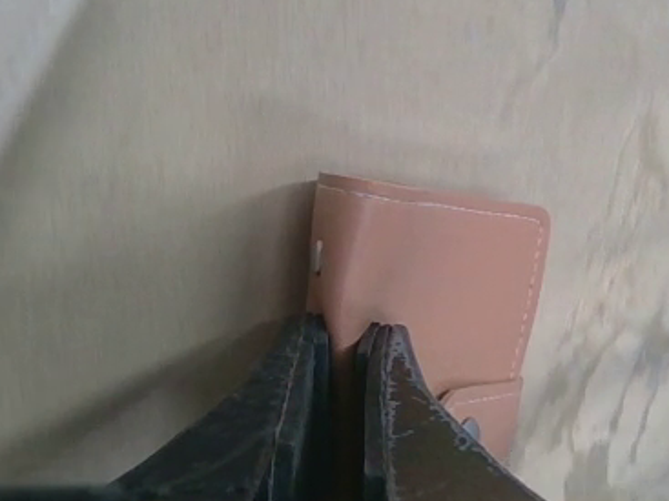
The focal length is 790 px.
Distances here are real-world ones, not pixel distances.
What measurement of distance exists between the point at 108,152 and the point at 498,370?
0.313 feet

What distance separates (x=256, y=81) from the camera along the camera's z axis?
153 millimetres

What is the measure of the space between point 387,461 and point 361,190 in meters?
0.06

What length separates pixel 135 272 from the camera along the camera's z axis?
146mm

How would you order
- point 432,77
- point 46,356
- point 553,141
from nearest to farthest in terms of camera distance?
point 46,356
point 432,77
point 553,141

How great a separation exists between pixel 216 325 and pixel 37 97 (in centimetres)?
5.5

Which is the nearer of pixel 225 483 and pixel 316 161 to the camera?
pixel 225 483

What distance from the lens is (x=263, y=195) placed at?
16.0 cm

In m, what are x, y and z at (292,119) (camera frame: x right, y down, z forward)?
(-0.008, -0.027, 0.160)

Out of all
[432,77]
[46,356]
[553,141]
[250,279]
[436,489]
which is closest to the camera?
[436,489]

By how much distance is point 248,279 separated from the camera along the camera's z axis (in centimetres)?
16.1

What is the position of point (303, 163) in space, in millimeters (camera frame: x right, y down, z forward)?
(-6, -18, 164)

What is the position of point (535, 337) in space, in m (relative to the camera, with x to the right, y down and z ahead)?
(0.058, 0.025, 0.225)

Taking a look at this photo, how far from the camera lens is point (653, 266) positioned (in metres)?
0.26

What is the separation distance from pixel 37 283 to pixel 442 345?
7.6cm

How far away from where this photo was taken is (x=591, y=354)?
0.802ft

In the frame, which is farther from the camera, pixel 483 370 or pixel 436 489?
pixel 483 370

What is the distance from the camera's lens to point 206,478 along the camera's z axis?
0.08m

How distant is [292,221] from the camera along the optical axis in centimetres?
16.5

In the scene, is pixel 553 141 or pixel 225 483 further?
pixel 553 141

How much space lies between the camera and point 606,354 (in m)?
0.25

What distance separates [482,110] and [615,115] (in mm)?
60

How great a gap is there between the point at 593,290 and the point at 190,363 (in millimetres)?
136
